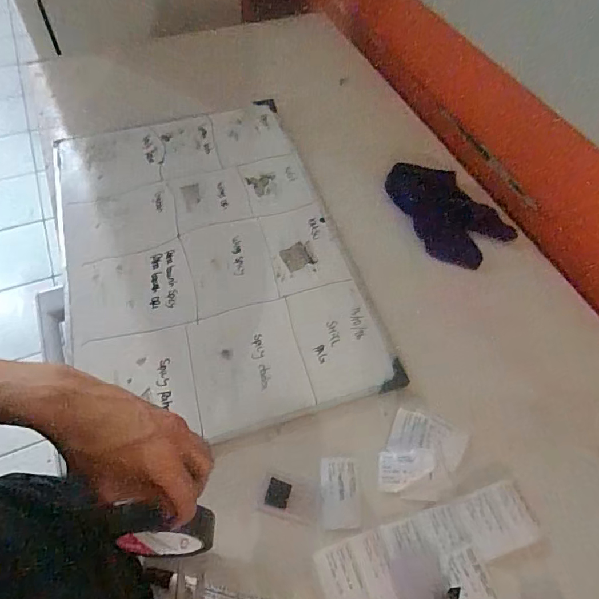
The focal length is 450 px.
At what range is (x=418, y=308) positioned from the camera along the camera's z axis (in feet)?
2.173

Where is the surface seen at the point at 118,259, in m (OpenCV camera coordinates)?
(-0.252, -0.056, 0.629)

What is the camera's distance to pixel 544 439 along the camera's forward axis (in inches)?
20.85

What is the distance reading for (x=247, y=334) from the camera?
57.9cm

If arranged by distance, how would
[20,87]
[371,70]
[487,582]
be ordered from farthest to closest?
[20,87] → [371,70] → [487,582]

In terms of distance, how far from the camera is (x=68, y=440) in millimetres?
332

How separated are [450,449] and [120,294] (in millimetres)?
456

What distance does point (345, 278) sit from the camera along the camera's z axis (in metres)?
0.625

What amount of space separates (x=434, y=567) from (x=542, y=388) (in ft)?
0.842

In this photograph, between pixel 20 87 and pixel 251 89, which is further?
pixel 20 87

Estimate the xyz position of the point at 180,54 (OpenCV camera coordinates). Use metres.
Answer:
(-0.246, -0.506, 0.937)

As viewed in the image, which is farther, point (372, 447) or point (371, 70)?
point (371, 70)

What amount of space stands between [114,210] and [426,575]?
616 mm

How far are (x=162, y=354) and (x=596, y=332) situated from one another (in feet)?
1.807

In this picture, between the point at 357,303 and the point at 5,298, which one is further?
the point at 5,298

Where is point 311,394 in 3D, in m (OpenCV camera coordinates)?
(0.014, 0.113, 0.539)

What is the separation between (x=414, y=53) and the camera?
2.817 feet

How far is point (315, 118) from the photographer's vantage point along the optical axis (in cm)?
97.5

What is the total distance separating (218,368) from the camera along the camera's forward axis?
55.8 cm

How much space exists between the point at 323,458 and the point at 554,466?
0.261 meters

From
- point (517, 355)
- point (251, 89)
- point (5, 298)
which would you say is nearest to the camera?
point (517, 355)

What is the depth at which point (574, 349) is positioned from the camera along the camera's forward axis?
1.888 ft

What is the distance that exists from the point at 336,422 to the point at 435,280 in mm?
274
